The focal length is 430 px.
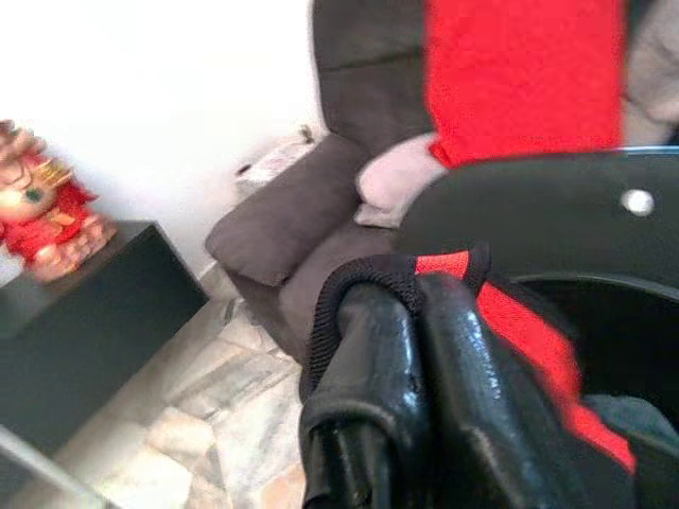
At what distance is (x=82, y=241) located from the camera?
46.12 inches

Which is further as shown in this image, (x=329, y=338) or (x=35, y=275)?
(x=35, y=275)

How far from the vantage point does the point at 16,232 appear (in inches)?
43.59

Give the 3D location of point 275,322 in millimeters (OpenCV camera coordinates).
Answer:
(-173, 183, 1098)

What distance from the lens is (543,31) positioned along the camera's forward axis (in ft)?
2.49

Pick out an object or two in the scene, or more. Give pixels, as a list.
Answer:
- red-and-black fabric strip (509,323)

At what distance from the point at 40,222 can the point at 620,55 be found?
1.38 metres

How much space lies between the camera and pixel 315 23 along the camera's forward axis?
112.0 cm

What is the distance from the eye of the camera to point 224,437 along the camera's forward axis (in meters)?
1.16

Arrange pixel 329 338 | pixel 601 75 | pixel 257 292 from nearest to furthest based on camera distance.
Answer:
pixel 329 338 → pixel 601 75 → pixel 257 292

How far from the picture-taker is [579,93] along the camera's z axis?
75.0 cm

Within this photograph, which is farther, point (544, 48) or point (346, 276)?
point (544, 48)

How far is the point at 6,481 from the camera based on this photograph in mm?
984

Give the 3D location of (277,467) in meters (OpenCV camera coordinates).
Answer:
(-0.160, 0.527, 1.042)

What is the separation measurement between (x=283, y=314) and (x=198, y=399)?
0.54 meters

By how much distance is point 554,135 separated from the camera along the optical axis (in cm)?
76.7

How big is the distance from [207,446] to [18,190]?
2.743 ft

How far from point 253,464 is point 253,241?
1.877 feet
